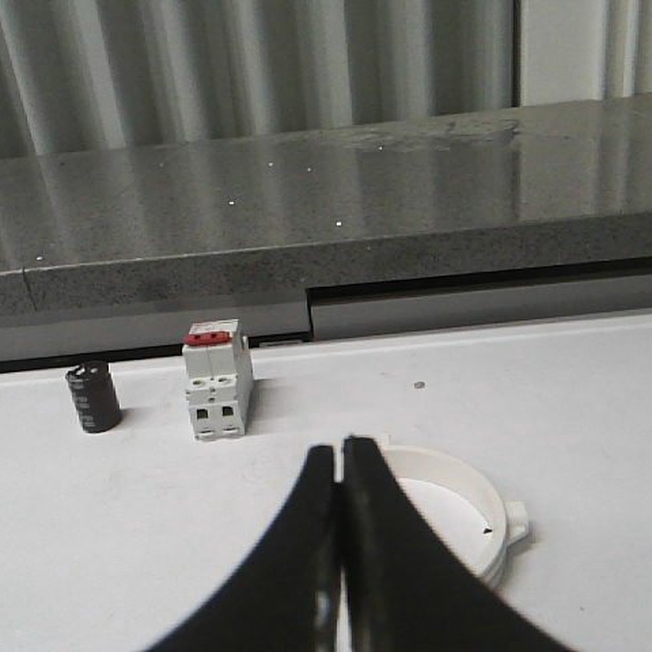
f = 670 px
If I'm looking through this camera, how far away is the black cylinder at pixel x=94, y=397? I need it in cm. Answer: ~48.9 cm
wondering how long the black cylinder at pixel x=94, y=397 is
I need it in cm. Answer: ~5.3 cm
